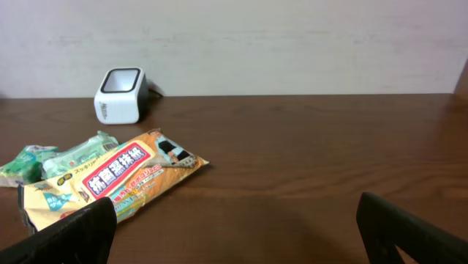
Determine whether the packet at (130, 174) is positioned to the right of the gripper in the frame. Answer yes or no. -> No.
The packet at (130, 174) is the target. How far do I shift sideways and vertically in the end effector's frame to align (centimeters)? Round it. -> The gripper should go 13 centimeters left and 10 centimeters down.
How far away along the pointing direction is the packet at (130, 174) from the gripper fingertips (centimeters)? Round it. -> 18 centimeters in the pointing direction.
